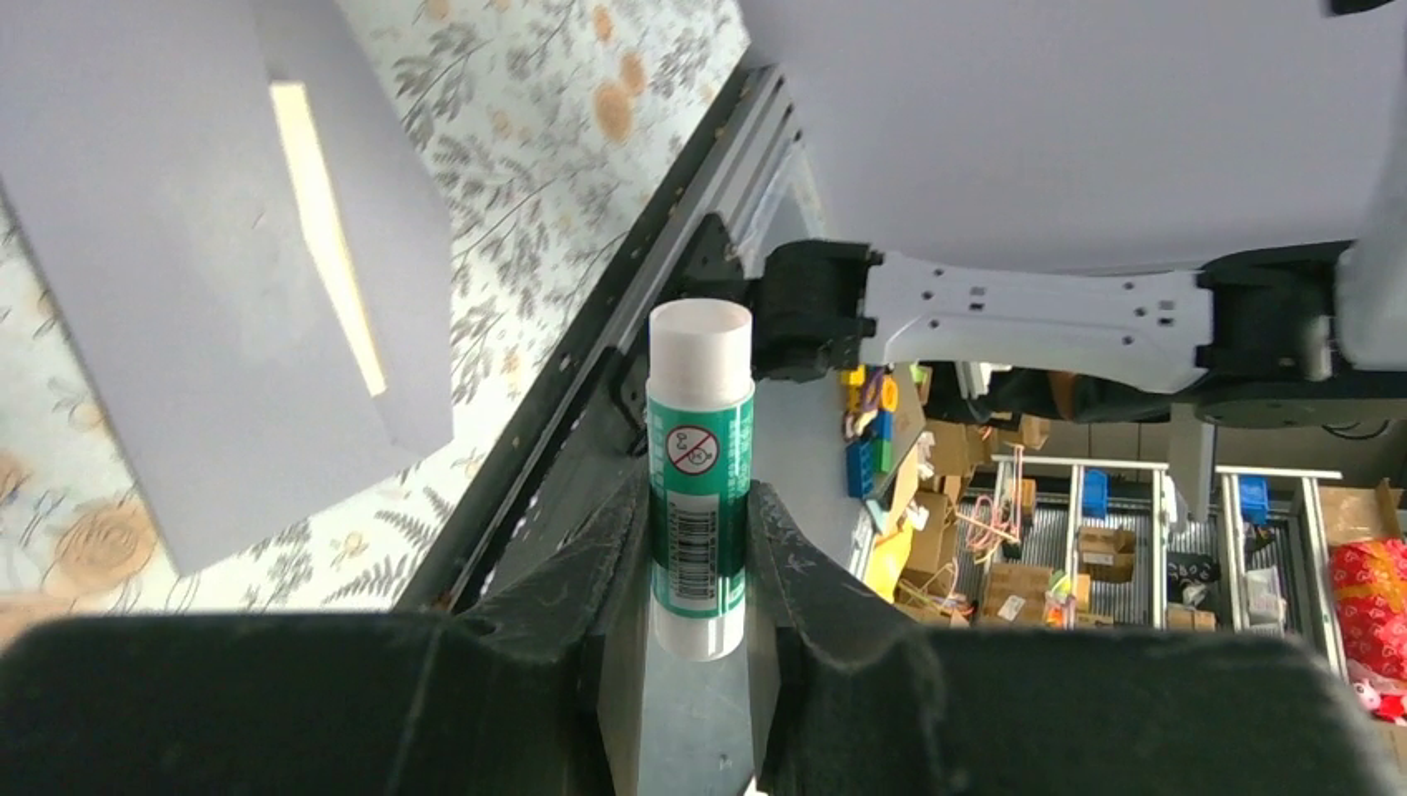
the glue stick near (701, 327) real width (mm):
17
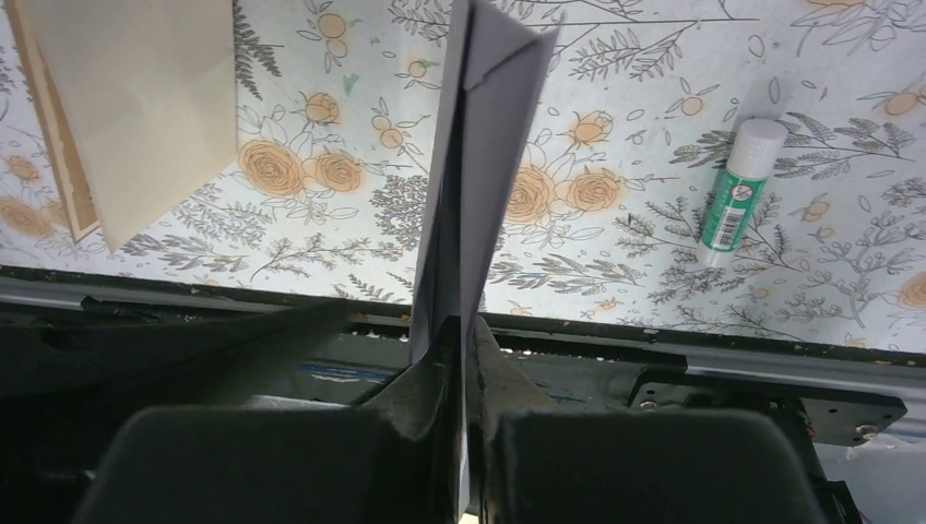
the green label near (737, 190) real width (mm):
19
